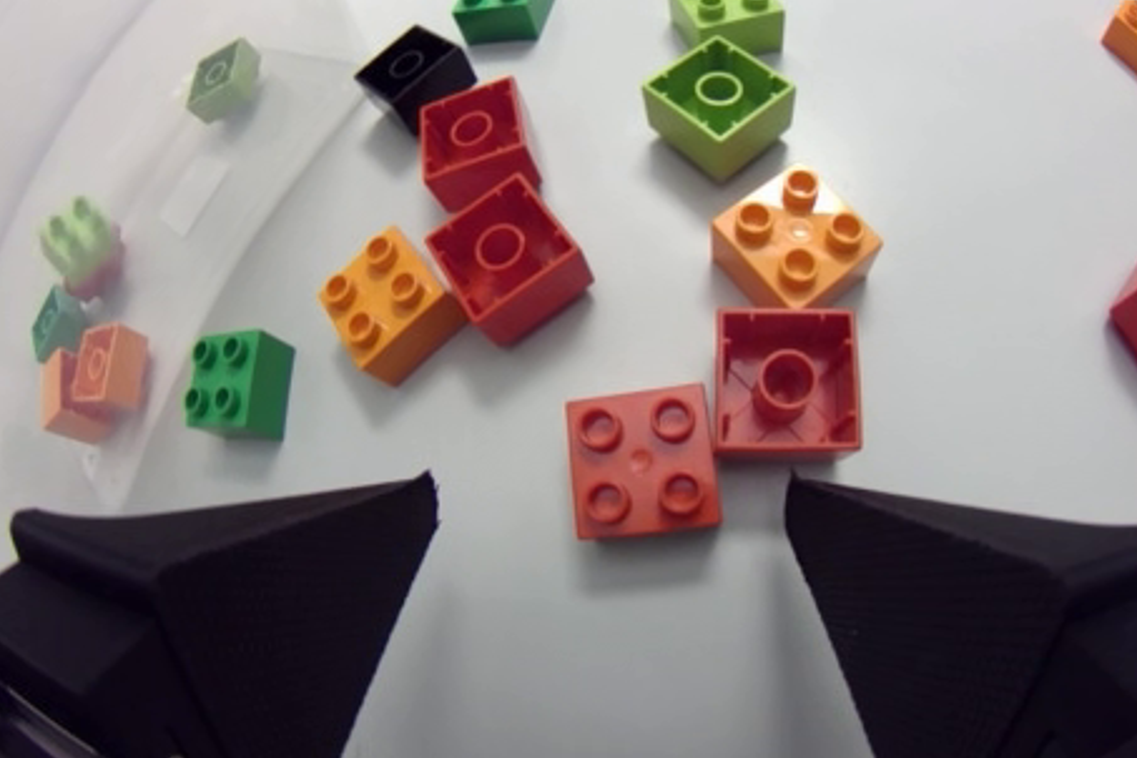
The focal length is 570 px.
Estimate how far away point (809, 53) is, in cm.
17.2
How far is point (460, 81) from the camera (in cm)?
18.1
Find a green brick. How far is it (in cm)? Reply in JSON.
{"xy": [239, 387], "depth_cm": 14.7}
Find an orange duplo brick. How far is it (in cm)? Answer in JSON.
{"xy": [796, 247], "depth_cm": 12.7}
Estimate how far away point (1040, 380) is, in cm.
12.5
